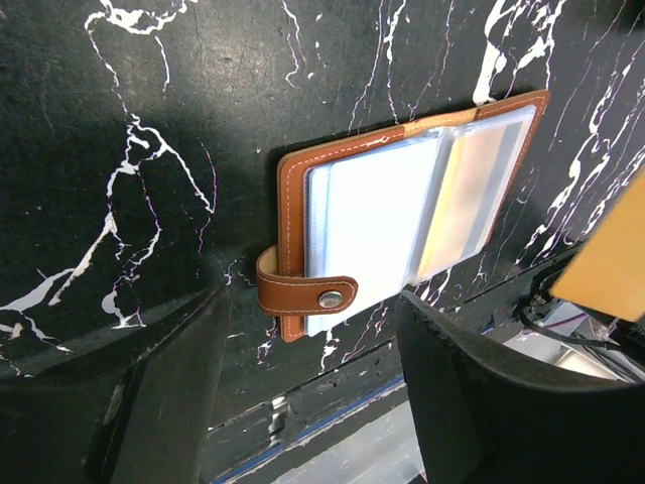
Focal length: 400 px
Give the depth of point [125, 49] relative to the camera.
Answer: approximately 95mm
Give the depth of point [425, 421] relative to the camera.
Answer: approximately 107mm
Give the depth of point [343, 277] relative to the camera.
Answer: approximately 153mm
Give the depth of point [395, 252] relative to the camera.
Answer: approximately 197mm
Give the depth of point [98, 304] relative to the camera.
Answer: approximately 133mm
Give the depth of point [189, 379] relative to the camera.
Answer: approximately 105mm
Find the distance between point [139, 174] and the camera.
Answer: approximately 115mm
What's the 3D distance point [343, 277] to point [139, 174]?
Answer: approximately 80mm
